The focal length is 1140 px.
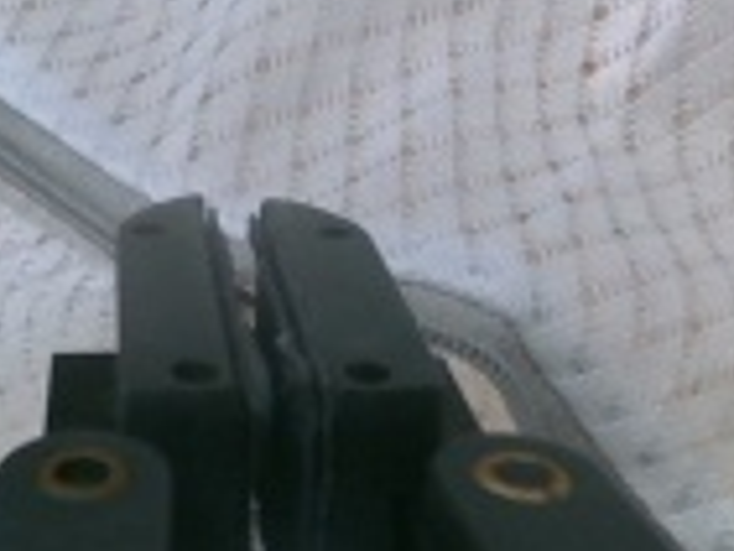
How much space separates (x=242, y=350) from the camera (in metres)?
0.083

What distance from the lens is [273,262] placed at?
0.095 m

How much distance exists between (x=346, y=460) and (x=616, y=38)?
110mm

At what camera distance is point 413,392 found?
3.01 inches

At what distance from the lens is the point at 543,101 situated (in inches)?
6.76

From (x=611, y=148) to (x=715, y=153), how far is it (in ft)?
0.043

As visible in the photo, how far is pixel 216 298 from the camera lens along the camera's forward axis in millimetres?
87

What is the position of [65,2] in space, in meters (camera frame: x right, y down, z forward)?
(-0.050, -0.046, 0.182)

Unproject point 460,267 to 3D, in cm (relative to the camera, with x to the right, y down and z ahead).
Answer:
(1.1, -0.1, 14.7)

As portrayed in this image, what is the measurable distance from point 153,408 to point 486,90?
0.365 feet

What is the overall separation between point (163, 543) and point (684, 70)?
0.403 ft

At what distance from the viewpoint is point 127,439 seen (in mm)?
71

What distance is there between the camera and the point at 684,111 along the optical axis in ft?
0.539

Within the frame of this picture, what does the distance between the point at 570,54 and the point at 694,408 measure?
0.182 feet

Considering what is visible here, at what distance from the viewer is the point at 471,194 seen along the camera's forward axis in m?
0.169

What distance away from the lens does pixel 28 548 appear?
61 millimetres

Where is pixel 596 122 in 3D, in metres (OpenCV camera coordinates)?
(0.031, -0.022, 0.169)

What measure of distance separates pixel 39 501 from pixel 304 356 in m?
0.023
